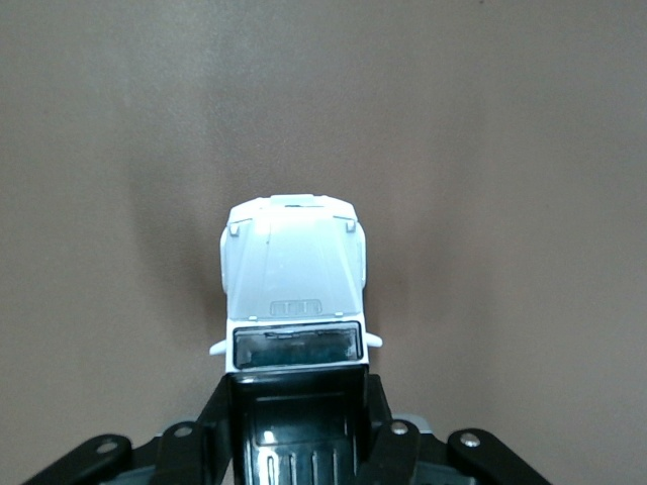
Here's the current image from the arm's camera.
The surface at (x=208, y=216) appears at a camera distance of 15.9 cm.
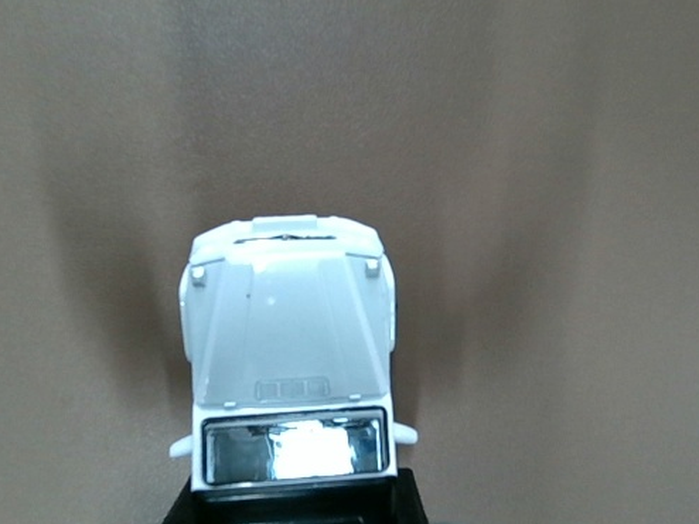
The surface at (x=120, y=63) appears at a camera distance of 13.6 cm.
